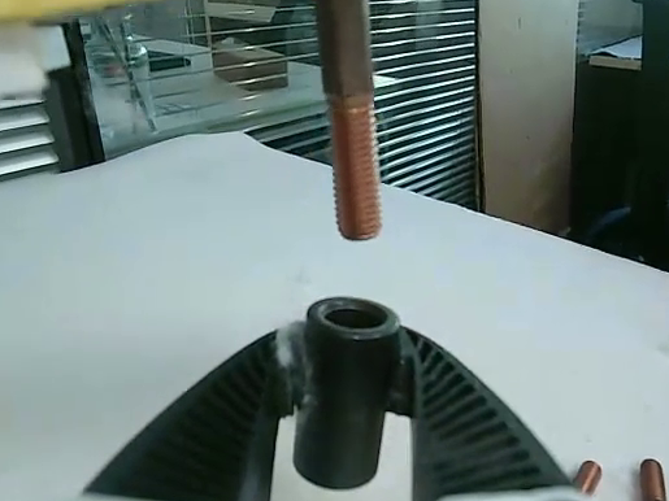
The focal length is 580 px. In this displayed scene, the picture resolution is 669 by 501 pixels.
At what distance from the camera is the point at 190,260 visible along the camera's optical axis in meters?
0.496

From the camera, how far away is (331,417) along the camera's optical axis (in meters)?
0.119

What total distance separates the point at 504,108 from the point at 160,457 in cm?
152.4

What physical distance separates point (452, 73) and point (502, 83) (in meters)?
0.175

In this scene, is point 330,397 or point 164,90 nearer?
point 330,397

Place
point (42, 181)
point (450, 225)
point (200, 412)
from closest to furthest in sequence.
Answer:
point (200, 412) < point (450, 225) < point (42, 181)

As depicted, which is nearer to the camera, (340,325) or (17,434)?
(340,325)

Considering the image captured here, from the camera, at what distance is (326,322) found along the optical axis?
11.6 cm

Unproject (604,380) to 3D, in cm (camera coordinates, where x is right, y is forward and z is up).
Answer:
(16.0, 34.2, -7.8)

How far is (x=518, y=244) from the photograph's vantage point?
512 mm

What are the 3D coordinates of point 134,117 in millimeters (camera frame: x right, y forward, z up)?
(-287, 860, 192)

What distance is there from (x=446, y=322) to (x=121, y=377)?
0.209 metres

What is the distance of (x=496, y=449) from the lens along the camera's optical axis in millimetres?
91

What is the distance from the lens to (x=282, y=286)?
0.450 metres

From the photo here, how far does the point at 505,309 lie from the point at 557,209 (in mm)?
1685

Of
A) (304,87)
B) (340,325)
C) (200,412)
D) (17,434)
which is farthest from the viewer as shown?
(304,87)

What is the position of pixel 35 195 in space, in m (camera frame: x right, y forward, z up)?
(-0.317, 0.643, 0.059)

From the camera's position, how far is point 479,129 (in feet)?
4.701

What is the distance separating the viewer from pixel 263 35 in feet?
3.261

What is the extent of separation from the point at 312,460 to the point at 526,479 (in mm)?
52

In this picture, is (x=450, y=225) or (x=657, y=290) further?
(x=450, y=225)

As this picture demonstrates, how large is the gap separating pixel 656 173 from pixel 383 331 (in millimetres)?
605

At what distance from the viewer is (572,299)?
0.428m
